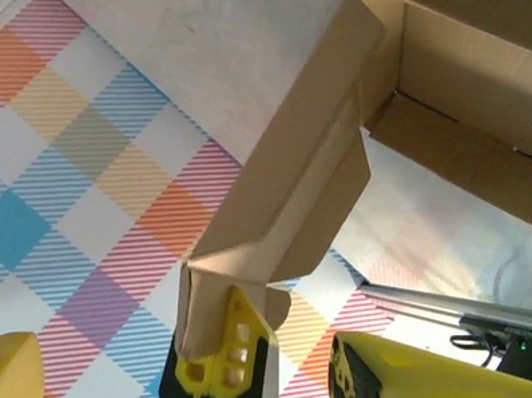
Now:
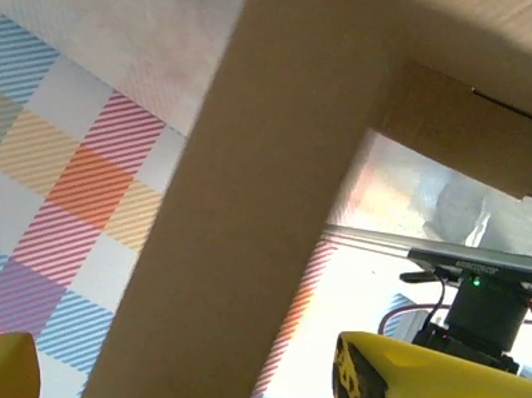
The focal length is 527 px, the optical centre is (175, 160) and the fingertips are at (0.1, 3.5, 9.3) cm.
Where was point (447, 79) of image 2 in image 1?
[483, 133]
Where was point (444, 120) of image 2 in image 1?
[472, 155]
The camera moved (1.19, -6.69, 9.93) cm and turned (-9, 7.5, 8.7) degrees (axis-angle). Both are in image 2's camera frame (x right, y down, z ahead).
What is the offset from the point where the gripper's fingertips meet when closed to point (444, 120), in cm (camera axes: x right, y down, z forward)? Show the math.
Same point in image 1: (472, 155)
Lens distortion: small
With the camera's turn undone = (472, 155) rotated by (9, -7.5, -8.7) degrees = (382, 36)
Shift in y = 36 − 120 = -84 px
Pixels from centre = 36 − 160 = -124 px
Depth = (focal length × move down − pixels from centre × move ahead) ÷ shift = (527 × (-6.69) − (-124) × 9.93) ÷ (-84) = (-3525.63 − (-1231.32)) ÷ (-84) = -2294.31 ÷ (-84) = 27.3 cm
Right of the camera = (x − centre x) × depth ÷ focal length = (444 − 175) × 27.3 ÷ 527 = 13.9 cm
Down from the camera = (y − centre y) × depth ÷ focal length = (120 − 160) × 27.3 ÷ 527 = -2.1 cm
Offset = (right, down, depth) − fingertips = (13.9, -2.1, 27.3) − (0.1, 3.5, 9.3) = (13.8, -5.6, 18.0) cm
Between the fingers? no
